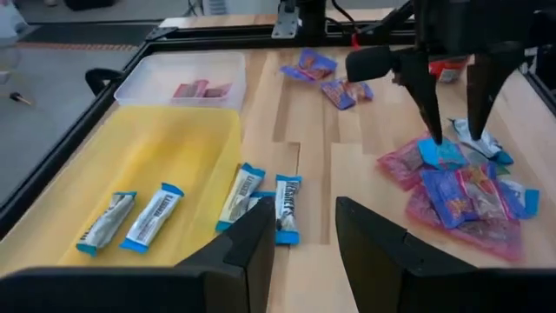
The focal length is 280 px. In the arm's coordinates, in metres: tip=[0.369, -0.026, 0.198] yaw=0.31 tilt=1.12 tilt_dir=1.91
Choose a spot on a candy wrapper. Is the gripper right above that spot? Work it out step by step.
Candy wrapper: at (344, 92)
Where the gripper would land: below the image
Offset right in the image ≈ 0.084 m
Offset up in the image ≈ 0.346 m
Image right, in the arm's axes = (cos(yaw), sin(yaw)) = (cos(0.31), sin(0.31)) = (0.952, 0.305)
Image up, in the arm's axes = (-sin(yaw), cos(yaw)) = (-0.305, 0.952)
Move = offset right × image right + offset up × image up = 0.084 × (0.952, 0.305) + 0.346 × (-0.305, 0.952) = (-0.026, 0.355) m
Target = tip + move = (0.369, -0.026) + (-0.026, 0.355) = (0.343, 0.329) m
Distance to move = √((-0.026)² + 0.355²) = 0.356 m
Lined up (within 0.02 m)? 0.356 ≥ 0.02, so no
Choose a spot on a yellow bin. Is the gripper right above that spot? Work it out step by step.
Yellow bin: at (170, 144)
Where the gripper would land: below the image
Offset right in the image ≈ -0.195 m
Offset up in the image ≈ 0.257 m
Image right, in the arm's axes = (cos(yaw), sin(yaw)) = (cos(0.31), sin(0.31)) = (0.952, 0.305)
Image up, in the arm's axes = (-sin(yaw), cos(yaw)) = (-0.305, 0.952)
Move = offset right × image right + offset up × image up = -0.195 × (0.952, 0.305) + 0.257 × (-0.305, 0.952) = (-0.264, 0.185) m
Target = tip + move = (0.369, -0.026) + (-0.264, 0.185) = (0.105, 0.159) m
Distance to move = √((-0.264)² + 0.185²) = 0.322 m
Lined up (within 0.02 m)? 0.322 ≥ 0.02, so no
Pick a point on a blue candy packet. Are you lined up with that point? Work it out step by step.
Blue candy packet: at (443, 156)
Where the gripper would land: below the image
Offset right in the image ≈ 0.181 m
Offset up in the image ≈ 0.185 m
Image right, in the arm's axes = (cos(yaw), sin(yaw)) = (cos(0.31), sin(0.31)) = (0.952, 0.305)
Image up, in the arm's axes = (-sin(yaw), cos(yaw)) = (-0.305, 0.952)
Move = offset right × image right + offset up × image up = 0.181 × (0.952, 0.305) + 0.185 × (-0.305, 0.952) = (0.116, 0.231) m
Target = tip + move = (0.369, -0.026) + (0.116, 0.231) = (0.485, 0.205) m
Distance to move = √(0.116² + 0.231²) = 0.258 m
Lined up (within 0.02 m)? 0.258 ≥ 0.02, so no
